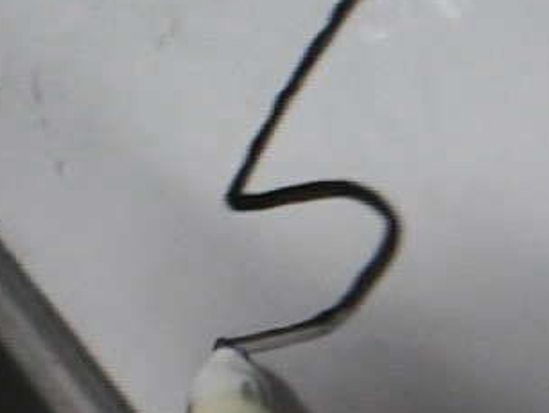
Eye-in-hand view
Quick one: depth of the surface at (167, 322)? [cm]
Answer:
19.3 cm
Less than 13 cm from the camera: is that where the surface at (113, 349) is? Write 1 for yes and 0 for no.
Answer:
0
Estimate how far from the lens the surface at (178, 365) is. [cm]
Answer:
19.2 cm
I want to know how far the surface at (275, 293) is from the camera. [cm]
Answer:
17.5 cm
